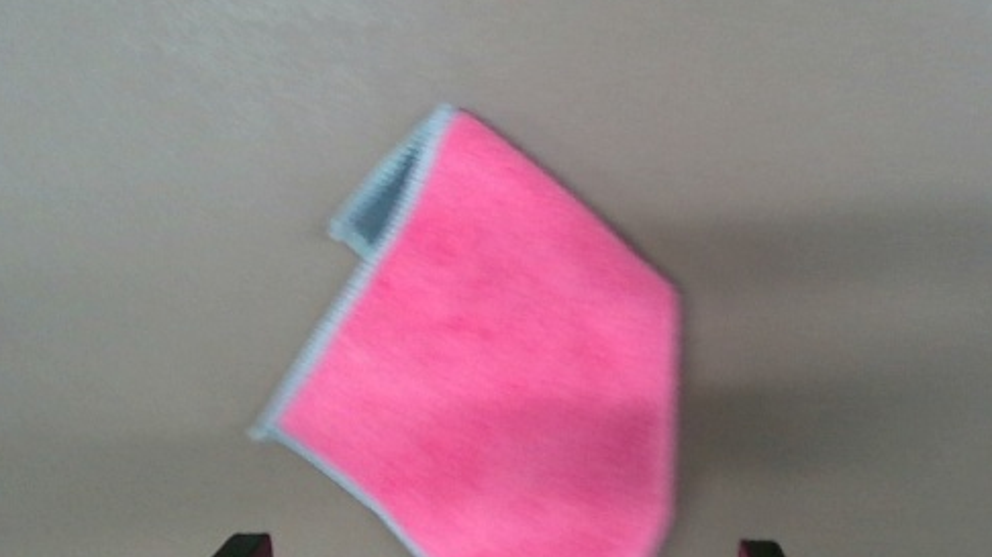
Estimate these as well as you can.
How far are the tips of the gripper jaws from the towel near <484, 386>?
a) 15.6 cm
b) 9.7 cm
a
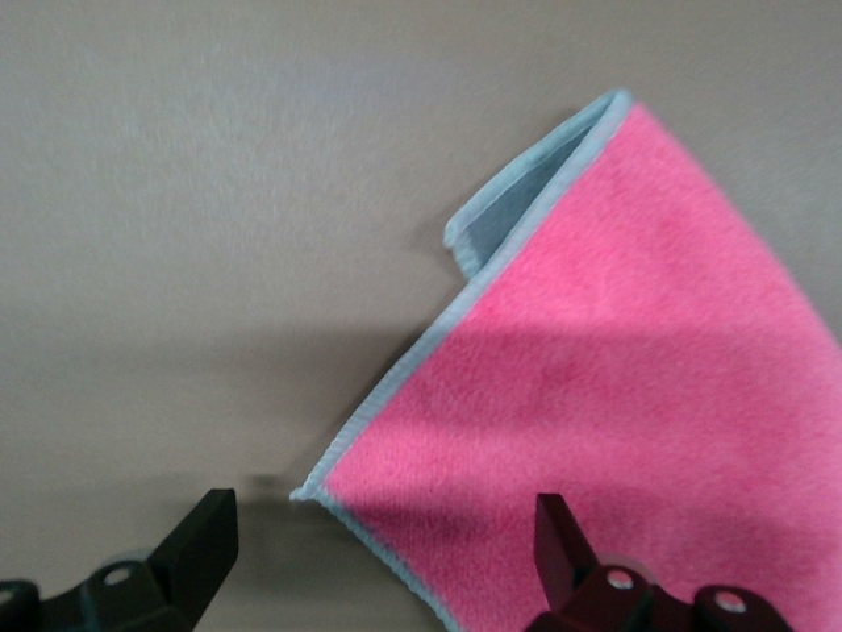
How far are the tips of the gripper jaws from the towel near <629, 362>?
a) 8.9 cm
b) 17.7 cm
a
